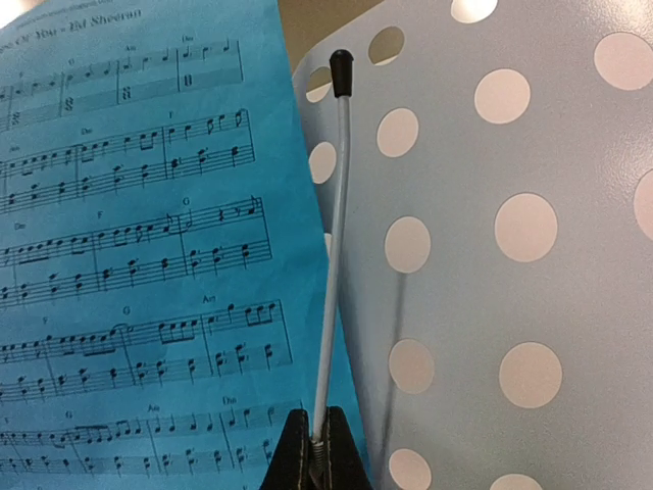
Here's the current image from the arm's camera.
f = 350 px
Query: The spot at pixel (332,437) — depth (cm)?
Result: Close to 7.5 cm.
